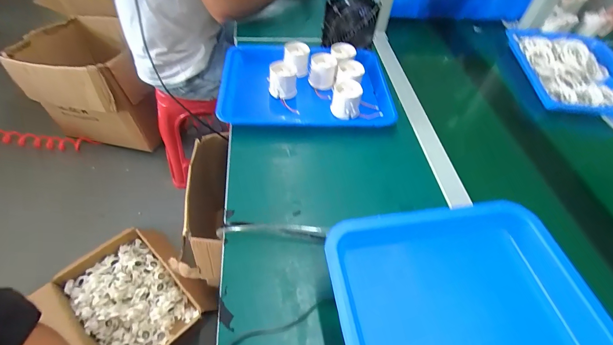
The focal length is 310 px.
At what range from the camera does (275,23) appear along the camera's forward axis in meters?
0.847

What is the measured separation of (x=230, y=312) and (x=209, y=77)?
762mm

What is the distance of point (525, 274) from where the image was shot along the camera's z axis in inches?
14.32

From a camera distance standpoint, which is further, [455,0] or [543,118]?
[455,0]

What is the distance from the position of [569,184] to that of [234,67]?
1117 mm

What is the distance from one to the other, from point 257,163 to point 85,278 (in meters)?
0.810

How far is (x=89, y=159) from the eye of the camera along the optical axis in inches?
58.11

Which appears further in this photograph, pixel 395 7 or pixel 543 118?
pixel 395 7

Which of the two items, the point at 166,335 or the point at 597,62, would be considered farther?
the point at 166,335

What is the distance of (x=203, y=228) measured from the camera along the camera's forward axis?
1.014 meters

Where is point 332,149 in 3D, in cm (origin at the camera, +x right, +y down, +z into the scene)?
(4.9, -4.2, 57.5)

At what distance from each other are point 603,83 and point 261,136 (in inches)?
30.76

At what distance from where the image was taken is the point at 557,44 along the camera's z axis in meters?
0.753

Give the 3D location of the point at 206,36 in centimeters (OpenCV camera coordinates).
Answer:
(-29.8, -40.7, 91.9)

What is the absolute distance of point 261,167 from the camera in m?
0.623

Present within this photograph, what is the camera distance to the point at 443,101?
1394 mm

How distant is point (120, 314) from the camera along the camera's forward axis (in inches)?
37.84

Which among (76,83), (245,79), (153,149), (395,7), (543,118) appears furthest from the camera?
(153,149)

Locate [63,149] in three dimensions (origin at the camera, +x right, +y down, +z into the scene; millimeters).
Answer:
(-1176, -114, 1492)

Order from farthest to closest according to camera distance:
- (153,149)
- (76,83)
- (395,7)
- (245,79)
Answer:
(153,149) → (76,83) → (395,7) → (245,79)

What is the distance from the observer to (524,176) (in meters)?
1.138

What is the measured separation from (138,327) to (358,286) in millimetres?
903
